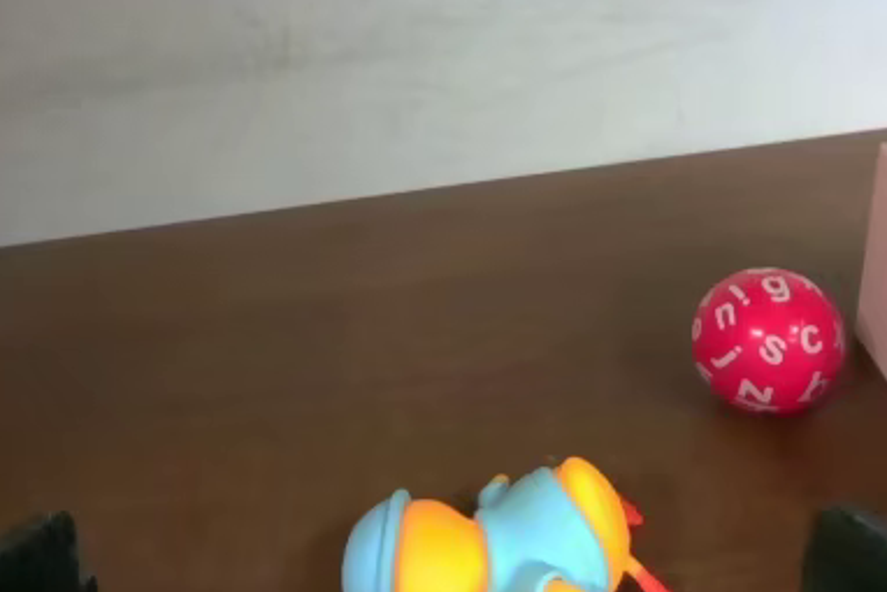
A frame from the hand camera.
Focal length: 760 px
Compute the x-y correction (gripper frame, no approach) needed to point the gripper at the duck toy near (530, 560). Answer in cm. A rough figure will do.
3 centimeters right, 12 centimeters down
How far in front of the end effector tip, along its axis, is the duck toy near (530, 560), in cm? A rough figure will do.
11 centimeters
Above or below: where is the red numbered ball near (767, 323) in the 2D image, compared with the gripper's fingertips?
above
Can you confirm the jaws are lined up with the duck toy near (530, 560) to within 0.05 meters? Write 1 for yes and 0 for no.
0
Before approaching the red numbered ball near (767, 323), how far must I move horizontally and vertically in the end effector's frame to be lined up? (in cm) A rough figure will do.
13 centimeters right, 8 centimeters down
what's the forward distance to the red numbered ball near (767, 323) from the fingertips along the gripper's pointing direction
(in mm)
208 millimeters
